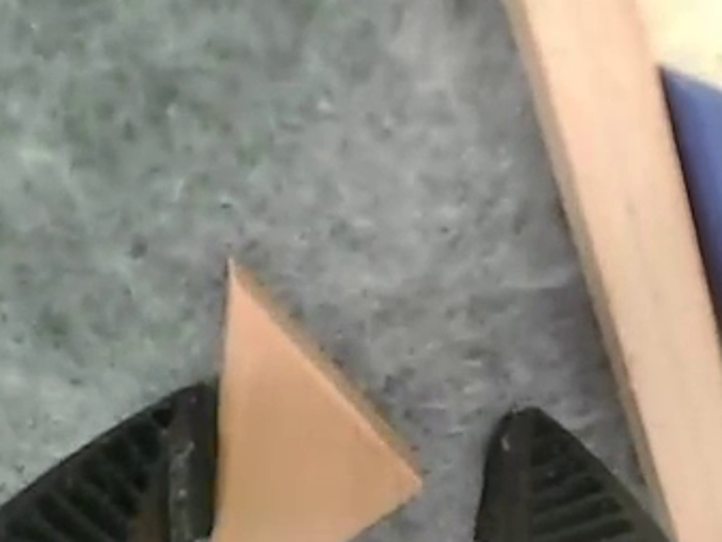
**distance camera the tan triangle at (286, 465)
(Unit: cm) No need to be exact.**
Roughly 11 centimetres.

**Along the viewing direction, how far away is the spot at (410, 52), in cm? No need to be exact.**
Roughly 10 centimetres.

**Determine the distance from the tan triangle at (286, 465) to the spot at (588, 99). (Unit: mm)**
Roughly 52 millimetres.

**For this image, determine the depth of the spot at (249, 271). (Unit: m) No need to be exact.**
Roughly 0.11 metres.

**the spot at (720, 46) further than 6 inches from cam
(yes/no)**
No.

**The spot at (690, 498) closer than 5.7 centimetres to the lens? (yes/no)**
No.

